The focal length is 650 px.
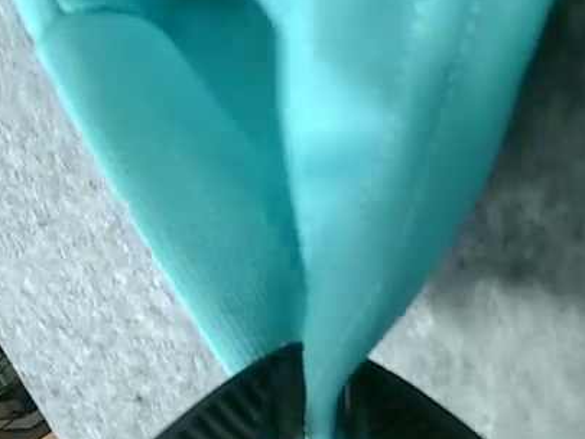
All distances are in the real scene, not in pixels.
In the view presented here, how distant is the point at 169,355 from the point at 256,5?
15.0 cm

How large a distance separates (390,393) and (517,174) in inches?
1.71

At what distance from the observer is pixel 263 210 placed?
13.1cm

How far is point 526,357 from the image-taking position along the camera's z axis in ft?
0.406

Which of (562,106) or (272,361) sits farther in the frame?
(272,361)

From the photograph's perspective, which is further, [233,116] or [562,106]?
[233,116]

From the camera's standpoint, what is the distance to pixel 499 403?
0.134 meters

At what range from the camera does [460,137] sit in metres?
0.095

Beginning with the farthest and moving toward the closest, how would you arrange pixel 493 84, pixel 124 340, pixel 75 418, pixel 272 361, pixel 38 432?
1. pixel 38 432
2. pixel 75 418
3. pixel 124 340
4. pixel 272 361
5. pixel 493 84

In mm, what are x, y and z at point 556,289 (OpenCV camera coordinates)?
(47, 12, 112)

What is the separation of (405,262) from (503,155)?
0.087 feet

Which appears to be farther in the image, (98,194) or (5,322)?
(5,322)

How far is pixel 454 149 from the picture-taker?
3.79 inches

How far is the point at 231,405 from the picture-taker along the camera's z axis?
0.355 ft

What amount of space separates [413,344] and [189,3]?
8.7 cm

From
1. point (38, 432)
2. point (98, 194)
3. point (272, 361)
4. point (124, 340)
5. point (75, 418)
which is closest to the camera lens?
point (272, 361)

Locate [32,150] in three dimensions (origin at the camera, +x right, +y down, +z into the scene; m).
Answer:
(-0.093, -0.024, 0.248)

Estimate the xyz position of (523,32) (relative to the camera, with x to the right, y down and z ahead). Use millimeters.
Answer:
(32, -26, 89)

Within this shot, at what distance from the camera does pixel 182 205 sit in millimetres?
132

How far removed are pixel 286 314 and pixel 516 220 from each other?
0.162 ft

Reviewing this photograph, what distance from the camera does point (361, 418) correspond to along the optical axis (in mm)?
106

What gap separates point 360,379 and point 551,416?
4.2cm

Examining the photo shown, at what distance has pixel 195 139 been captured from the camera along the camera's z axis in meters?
0.131
